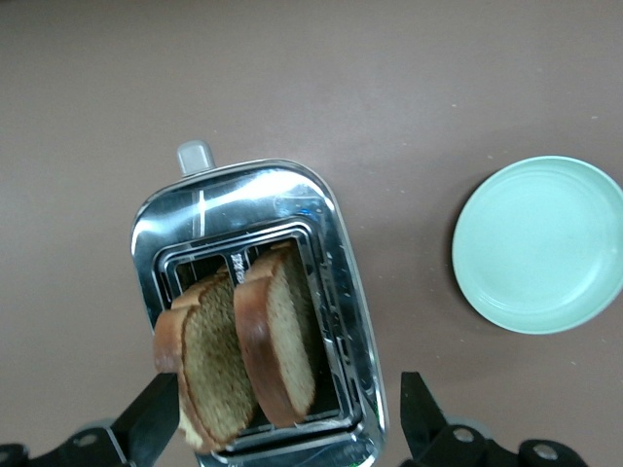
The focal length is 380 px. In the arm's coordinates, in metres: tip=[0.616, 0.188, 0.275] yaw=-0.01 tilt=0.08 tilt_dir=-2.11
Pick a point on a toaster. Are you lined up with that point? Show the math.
Toaster: pixel (212, 221)
Going straight down, the gripper lands at: (307, 293)
Offset right in the picture ≈ -0.062 m
Offset up in the picture ≈ 0.059 m
Picture right, in the arm's axes = (cos(yaw), sin(yaw)) = (cos(-0.01), sin(-0.01)) = (1.000, -0.010)
Picture up, in the arm's axes = (-sin(yaw), cos(yaw)) = (0.010, 1.000)
Move = offset right × picture right + offset up × picture up = -0.062 × (1.000, -0.010) + 0.059 × (0.010, 1.000) = (-0.061, 0.060) m
Goal = tip + move = (0.616, 0.188) + (-0.061, 0.060) = (0.555, 0.248) m
Length of the move = √((-0.061)² + 0.060²) = 0.086 m
Lined up (within 0.02 m)? 0.086 ≥ 0.02, so no
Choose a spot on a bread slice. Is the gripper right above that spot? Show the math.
Bread slice: pixel (277, 331)
Going straight down, the gripper lands at: (307, 293)
Offset right in the picture ≈ -0.015 m
Offset up in the picture ≈ -0.005 m
Picture right, in the arm's axes = (cos(yaw), sin(yaw)) = (cos(-0.01), sin(-0.01)) = (1.000, -0.010)
Picture up, in the arm's axes = (-sin(yaw), cos(yaw)) = (0.010, 1.000)
Move = offset right × picture right + offset up × picture up = -0.015 × (1.000, -0.010) + (-0.005) × (0.010, 1.000) = (-0.015, -0.005) m
Goal = tip + move = (0.616, 0.188) + (-0.015, -0.005) = (0.601, 0.183) m
Length of the move = √((-0.015)² + (-0.005)²) = 0.016 m
Lined up (within 0.02 m)? 0.016 < 0.02, so yes
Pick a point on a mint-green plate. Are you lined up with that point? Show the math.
Mint-green plate: pixel (537, 243)
Going straight down, the gripper lands at: (307, 293)
Offset right in the picture ≈ 0.256 m
Offset up in the picture ≈ 0.007 m
Picture right, in the arm's axes = (cos(yaw), sin(yaw)) = (cos(-0.01), sin(-0.01)) = (1.000, -0.010)
Picture up, in the arm's axes = (-sin(yaw), cos(yaw)) = (0.010, 1.000)
Move = offset right × picture right + offset up × picture up = 0.256 × (1.000, -0.010) + 0.007 × (0.010, 1.000) = (0.256, 0.004) m
Goal = tip + move = (0.616, 0.188) + (0.256, 0.004) = (0.872, 0.192) m
Length of the move = √(0.256² + 0.004²) = 0.256 m
Lined up (within 0.02 m)? 0.256 ≥ 0.02, so no
